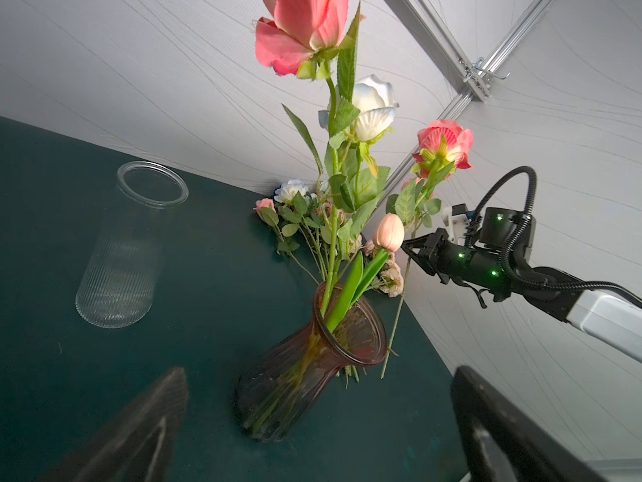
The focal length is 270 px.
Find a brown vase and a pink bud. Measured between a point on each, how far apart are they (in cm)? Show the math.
Brown vase: pixel (279, 387), depth ~ 32.0 cm
Pink bud: pixel (388, 237), depth ~ 30.9 cm
Difference across the image ~ 20.7 cm
Depth difference = 32.0 - 30.9 = 1.1 cm
Distance = sqrt(difference across the image**2 + depth difference**2) = sqrt(20.7**2 + 1.1**2) = 20.7 cm
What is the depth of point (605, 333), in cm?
33.8
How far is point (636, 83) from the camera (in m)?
0.608
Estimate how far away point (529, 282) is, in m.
0.390
